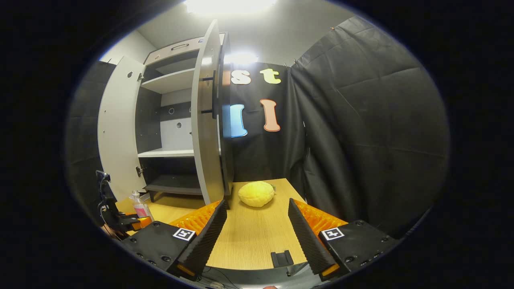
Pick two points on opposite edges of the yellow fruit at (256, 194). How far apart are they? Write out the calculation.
Real size ≈ 19.8 cm
Endpoints: (237, 194), (275, 194)
Size in pixels = 275 - 237 = 38 px
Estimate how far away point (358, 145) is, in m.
0.53
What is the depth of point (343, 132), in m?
0.64
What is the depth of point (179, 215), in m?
0.48
